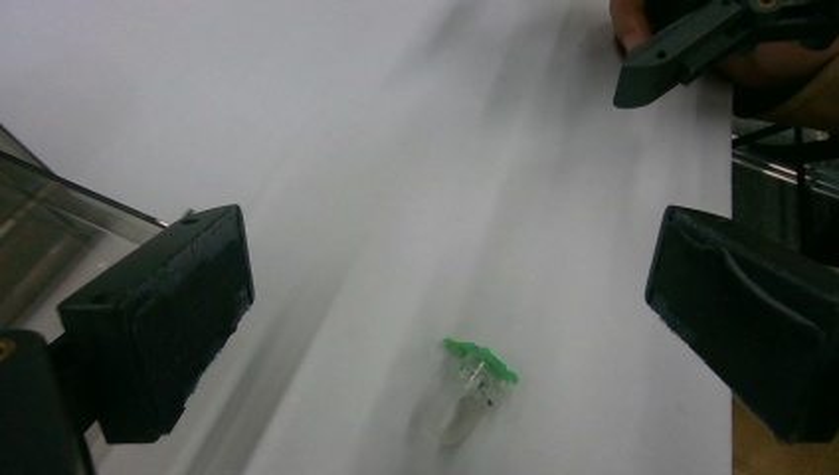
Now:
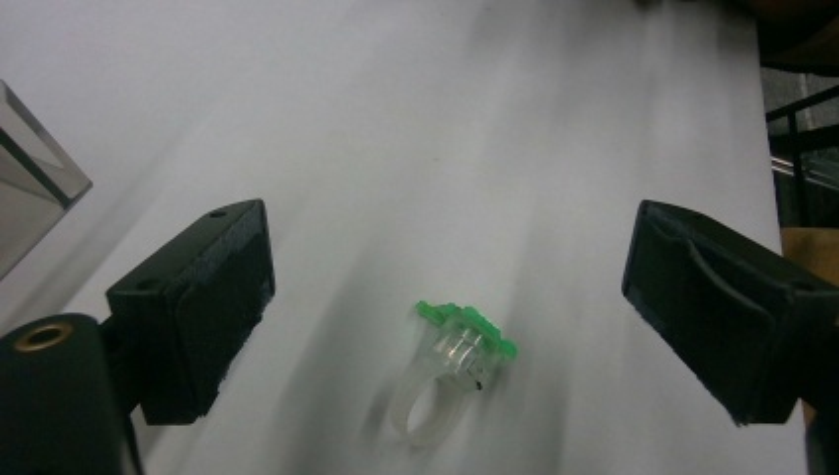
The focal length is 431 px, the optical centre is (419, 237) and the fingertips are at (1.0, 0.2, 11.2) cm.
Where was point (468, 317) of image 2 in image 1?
[483, 354]
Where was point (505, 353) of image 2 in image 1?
[509, 380]
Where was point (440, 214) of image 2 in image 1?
[461, 266]
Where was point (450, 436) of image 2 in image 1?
[467, 438]
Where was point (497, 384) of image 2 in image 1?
[503, 402]
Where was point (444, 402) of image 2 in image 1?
[464, 415]
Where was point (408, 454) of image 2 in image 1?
[438, 451]
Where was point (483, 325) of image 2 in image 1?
[493, 360]
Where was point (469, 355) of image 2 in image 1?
[484, 381]
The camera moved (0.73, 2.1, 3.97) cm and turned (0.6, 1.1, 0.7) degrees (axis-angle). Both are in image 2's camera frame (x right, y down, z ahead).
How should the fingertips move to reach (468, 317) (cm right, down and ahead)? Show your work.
Same point in image 1: (483, 354)
Lens distortion: small
Corrected for the turn = (483, 354) rotated by (-0.6, -1.1, -0.7) degrees = (476, 358)
Parallax in y = 358 - 317 = 41 px
Pixels from centre = 358 - 237 = 121 px
Depth = (focal length * move down - pixels from centre * move ahead) / parallax = (431 * 2.1 - 121 * 3.97) / 41 = (905.1 - 480.37) / 41 = 424.73 / 41 = 10.4 cm
Right of the camera = (x - centre x) * depth / focal length = (468 - 419) * 10.4 / 431 = 1.2 cm
Down from the camera = (y - centre y) * depth / focal length = (317 - 237) * 10.4 / 431 = 1.9 cm
From the fingertips = (right, down, depth) - fingertips = (1.2, 1.9, 10.4) - (1.0, 0.2, 11.2) = (0.2, 1.7, -0.8) cm
Would the fingertips close on that exact spot? maybe
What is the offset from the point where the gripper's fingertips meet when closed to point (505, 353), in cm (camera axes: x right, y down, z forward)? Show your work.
Same point in image 1: (509, 380)
Lens distortion: small
Corrected for the turn = (509, 380) rotated by (-0.6, -1.1, -0.7) degrees = (502, 383)
Parallax in y = 383 - 353 = 30 px
Pixels from centre = 383 - 237 = 146 px
Depth = (focal length * move down - pixels from centre * move ahead) / parallax = (431 * 2.1 - 146 * 3.97) / 30 = (905.1 - 579.62) / 30 = 325.48 / 30 = 10.8 cm
Right of the camera = (x - centre x) * depth / focal length = (505 - 419) * 10.8 / 431 = 2.2 cm
Down from the camera = (y - centre y) * depth / focal length = (353 - 237) * 10.8 / 431 = 2.9 cm
From the fingertips = (right, down, depth) - fingertips = (2.2, 2.9, 10.8) - (1.0, 0.2, 11.2) = (1.2, 2.7, -0.4) cm
Would the fingertips close on that exact spot? no
